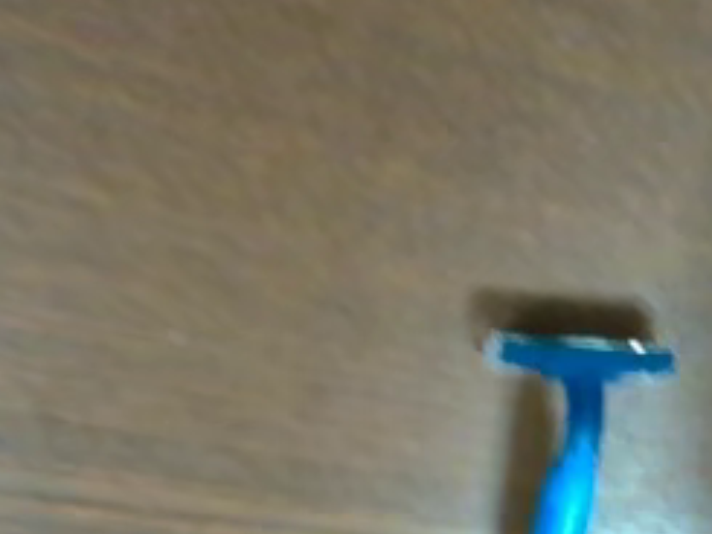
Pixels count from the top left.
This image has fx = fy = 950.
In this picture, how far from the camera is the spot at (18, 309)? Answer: About 8.3 in.
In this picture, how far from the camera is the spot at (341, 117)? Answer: About 8.0 in.
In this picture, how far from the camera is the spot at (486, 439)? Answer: About 8.9 in.
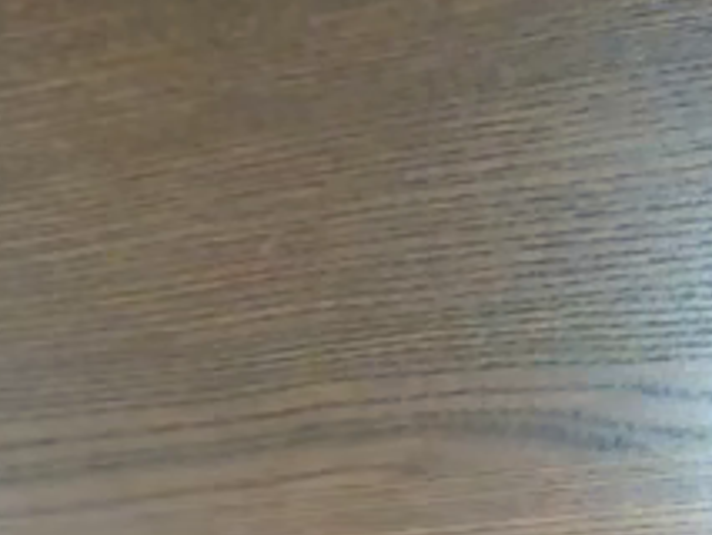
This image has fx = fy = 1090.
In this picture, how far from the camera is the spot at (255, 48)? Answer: About 7.8 in.
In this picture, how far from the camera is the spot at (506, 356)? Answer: About 9.0 in.
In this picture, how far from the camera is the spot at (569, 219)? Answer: About 8.3 in.
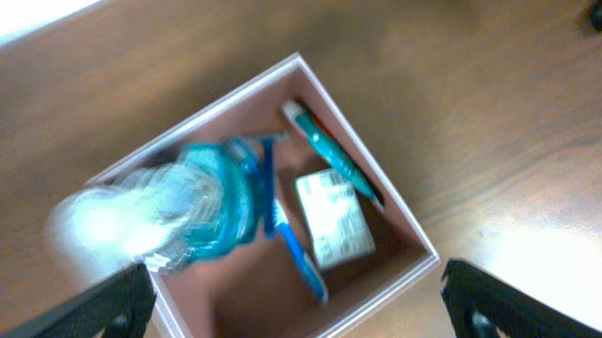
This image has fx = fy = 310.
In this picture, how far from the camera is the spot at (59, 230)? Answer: About 12.6 in.
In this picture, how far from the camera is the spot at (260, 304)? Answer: About 11.9 in.
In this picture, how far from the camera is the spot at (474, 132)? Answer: About 13.0 in.
